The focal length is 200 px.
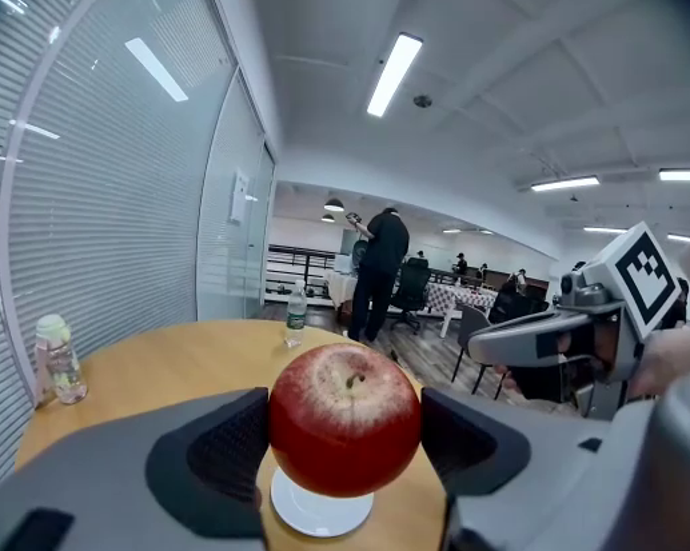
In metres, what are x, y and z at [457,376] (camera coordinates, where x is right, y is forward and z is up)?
(1.202, 1.816, -1.061)

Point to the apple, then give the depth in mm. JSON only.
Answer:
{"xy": [345, 418], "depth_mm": 58}

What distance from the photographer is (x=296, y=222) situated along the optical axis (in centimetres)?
539.6

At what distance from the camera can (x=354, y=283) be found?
2514mm

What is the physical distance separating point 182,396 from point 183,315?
91.4 cm

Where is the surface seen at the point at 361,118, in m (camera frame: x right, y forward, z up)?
(0.274, 3.092, 2.764)

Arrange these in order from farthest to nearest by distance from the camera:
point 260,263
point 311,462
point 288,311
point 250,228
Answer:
point 260,263, point 250,228, point 288,311, point 311,462

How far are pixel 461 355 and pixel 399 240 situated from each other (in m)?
1.35

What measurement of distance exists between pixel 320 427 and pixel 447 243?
5.99 metres

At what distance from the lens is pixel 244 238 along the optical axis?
2051mm

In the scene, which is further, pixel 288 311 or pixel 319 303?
pixel 319 303

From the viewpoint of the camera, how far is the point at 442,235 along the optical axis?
525.0cm

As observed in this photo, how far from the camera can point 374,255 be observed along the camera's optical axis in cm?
214.9

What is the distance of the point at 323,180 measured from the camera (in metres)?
3.16

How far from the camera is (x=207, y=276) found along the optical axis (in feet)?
4.29

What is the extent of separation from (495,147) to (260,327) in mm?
4740

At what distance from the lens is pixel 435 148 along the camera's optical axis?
3381 millimetres

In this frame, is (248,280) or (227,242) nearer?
(227,242)
